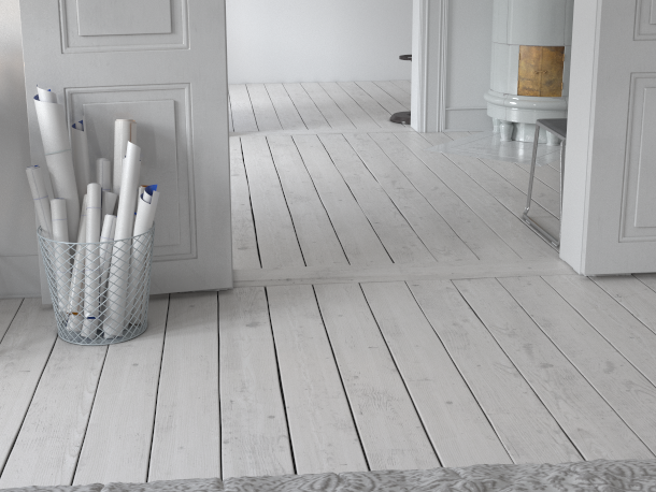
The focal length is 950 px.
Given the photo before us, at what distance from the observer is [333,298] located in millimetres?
3419

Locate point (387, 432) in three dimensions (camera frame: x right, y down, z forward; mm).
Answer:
(152, 476, 2485)

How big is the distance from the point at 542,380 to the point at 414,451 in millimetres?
563

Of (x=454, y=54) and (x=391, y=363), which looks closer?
(x=391, y=363)

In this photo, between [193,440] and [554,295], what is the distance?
156cm

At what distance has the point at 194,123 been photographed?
3.24 metres

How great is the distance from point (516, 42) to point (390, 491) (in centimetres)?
519

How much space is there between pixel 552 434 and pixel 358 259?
1506 mm

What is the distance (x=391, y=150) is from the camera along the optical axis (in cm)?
593

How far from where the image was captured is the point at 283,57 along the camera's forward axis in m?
9.02

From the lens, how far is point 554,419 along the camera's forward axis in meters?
2.55

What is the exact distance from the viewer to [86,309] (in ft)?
9.69

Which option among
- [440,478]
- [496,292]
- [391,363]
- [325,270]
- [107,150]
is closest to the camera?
[440,478]

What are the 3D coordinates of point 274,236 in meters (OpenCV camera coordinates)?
(-0.23, -0.04, 4.15)

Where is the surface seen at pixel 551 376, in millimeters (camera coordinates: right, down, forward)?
(641, 374, 2803)

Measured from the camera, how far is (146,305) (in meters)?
3.10

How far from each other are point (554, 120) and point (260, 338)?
1916mm

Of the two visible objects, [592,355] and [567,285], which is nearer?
[592,355]

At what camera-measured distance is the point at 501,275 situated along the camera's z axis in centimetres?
365

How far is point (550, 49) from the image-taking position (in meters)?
5.86

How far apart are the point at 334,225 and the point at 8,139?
1591mm

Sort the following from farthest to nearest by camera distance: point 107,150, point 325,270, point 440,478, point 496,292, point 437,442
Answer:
point 325,270 > point 496,292 > point 107,150 > point 437,442 > point 440,478

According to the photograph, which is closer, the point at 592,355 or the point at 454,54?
the point at 592,355
